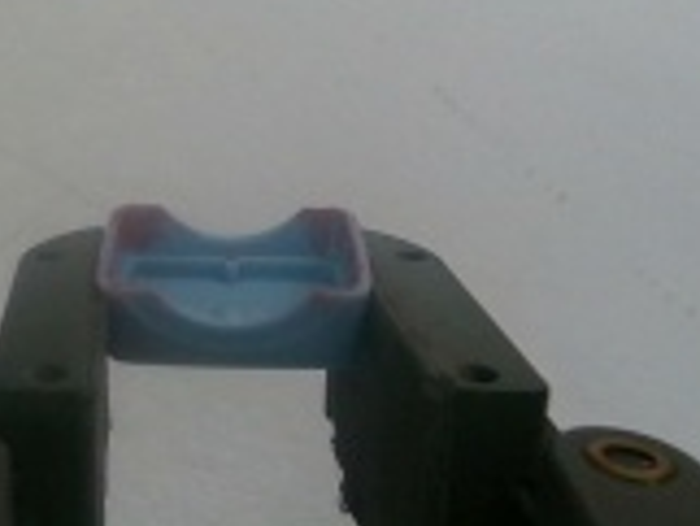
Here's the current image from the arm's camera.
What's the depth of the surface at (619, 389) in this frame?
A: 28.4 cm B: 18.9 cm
B: 18.9 cm
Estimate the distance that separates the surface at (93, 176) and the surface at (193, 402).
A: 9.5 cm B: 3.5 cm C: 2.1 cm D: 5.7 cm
D: 5.7 cm
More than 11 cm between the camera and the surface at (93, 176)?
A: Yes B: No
A: Yes
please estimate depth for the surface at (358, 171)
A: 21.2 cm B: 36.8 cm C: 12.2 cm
A: 21.2 cm
